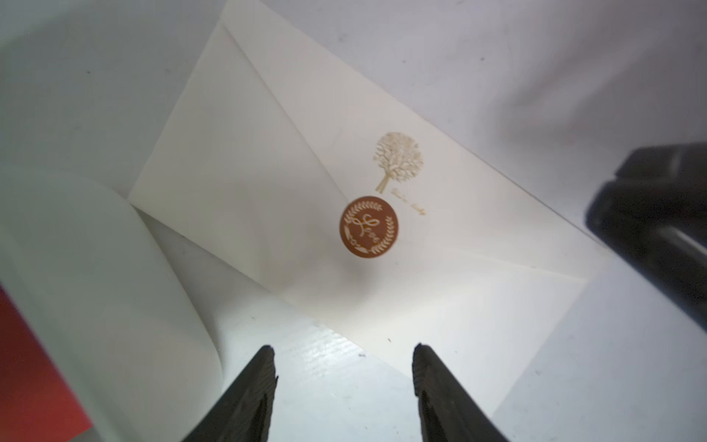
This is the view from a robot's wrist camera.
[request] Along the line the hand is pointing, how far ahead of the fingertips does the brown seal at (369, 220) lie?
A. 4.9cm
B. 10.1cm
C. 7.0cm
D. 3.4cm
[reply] A
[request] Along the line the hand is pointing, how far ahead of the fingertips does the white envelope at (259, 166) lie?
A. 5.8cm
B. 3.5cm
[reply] A
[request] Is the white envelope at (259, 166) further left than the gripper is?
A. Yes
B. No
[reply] A
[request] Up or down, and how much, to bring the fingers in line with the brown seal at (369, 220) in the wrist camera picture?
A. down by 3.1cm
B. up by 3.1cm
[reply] B
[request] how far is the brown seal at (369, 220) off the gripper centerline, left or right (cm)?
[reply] Right by 1.0cm
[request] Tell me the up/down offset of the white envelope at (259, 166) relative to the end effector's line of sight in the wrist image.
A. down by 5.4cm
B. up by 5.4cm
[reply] B
